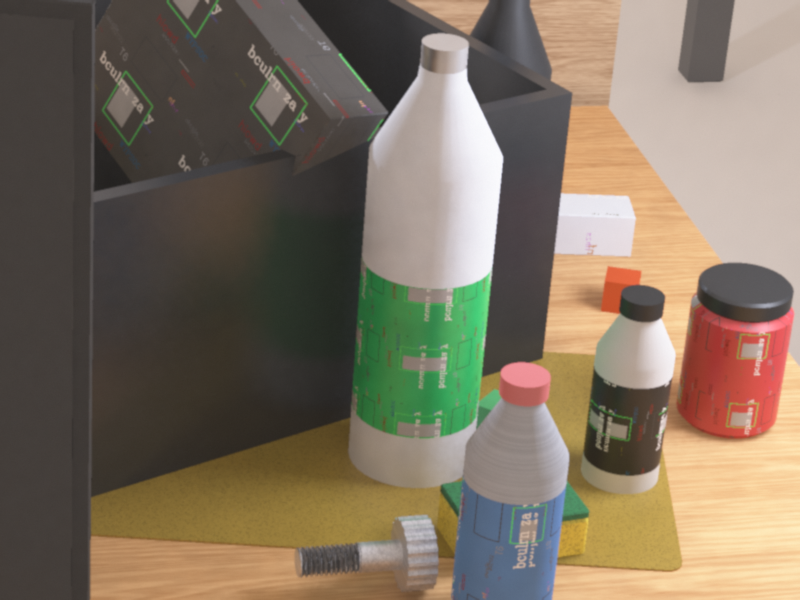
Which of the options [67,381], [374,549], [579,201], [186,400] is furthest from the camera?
[579,201]

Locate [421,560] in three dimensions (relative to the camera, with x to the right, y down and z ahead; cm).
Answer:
(1.4, 16.4, 146.4)

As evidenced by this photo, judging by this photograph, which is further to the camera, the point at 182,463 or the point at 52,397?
the point at 182,463

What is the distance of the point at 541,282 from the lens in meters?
1.734

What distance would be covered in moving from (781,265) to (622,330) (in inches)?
70.57

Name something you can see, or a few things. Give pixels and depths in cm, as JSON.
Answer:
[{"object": "bottle", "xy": [629, 396], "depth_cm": 157.2}, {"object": "box", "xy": [223, 86], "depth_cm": 157.5}]

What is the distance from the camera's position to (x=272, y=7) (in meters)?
1.575

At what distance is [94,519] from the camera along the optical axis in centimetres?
153.6

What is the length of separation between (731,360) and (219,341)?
1.208ft

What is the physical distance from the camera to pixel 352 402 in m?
1.610

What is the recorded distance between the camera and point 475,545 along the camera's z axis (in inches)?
55.81

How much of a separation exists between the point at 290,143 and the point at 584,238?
0.452 m

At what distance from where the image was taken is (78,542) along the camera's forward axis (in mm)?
1281

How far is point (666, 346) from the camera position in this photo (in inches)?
61.90

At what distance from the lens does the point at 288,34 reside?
1.561 m

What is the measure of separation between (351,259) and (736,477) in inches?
12.36

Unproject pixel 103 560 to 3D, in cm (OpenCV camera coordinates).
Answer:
(-19.1, 16.8, 149.8)

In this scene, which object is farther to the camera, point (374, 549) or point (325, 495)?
point (325, 495)
